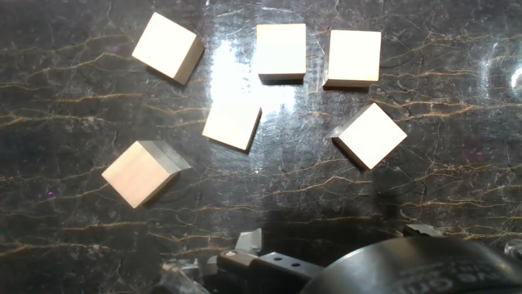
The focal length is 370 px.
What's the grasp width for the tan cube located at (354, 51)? I'd estimate 5.2 cm.
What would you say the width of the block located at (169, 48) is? Something like 6.1 cm.
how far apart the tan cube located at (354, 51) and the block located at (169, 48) Just about 18.6 cm.
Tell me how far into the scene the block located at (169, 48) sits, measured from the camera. The depth is 37.3 cm.
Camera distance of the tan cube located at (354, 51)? About 37.3 cm from the camera.
